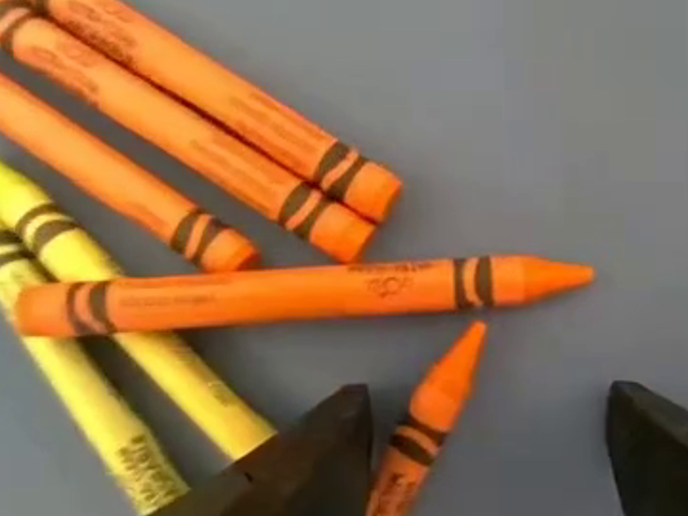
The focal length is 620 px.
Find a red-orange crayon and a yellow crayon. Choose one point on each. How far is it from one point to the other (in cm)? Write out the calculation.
Red-orange crayon: at (270, 295), depth ≈ 10.1 cm
Yellow crayon: at (73, 257), depth ≈ 10.7 cm
Gap across the image ≈ 3.6 cm
Depth gap = 10.7 - 10.1 = 0.6 cm
Distance = sqrt(gap across the image^2 + depth gap^2) = sqrt(3.6^2 + 0.6^2) = 3.6 cm
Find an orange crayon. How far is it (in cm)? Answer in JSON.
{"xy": [129, 37], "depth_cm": 10.6}
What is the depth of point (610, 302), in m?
0.107
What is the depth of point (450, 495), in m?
0.109
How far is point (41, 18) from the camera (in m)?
0.109
